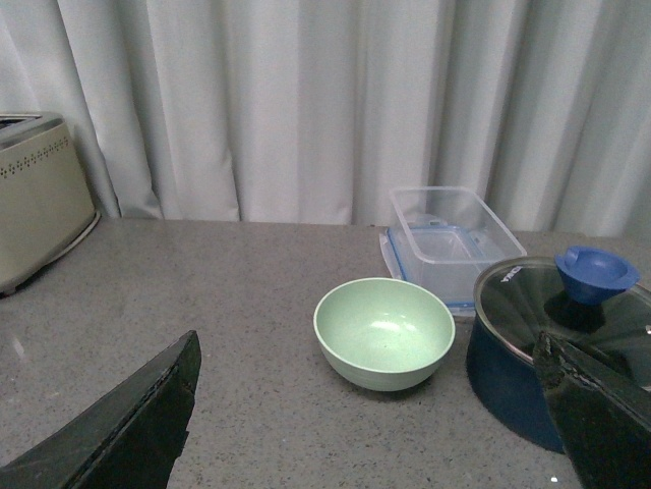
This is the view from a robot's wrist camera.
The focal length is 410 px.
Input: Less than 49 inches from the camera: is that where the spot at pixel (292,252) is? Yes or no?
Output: Yes.
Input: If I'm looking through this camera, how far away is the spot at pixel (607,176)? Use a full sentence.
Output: The distance from the camera to the spot at pixel (607,176) comes out to 25.4 inches.
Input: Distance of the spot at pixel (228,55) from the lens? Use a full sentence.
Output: The spot at pixel (228,55) appears at a camera distance of 22.6 inches.
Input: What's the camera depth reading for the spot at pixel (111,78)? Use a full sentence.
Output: Along the camera's viewing axis, the spot at pixel (111,78) is 22.4 inches out.
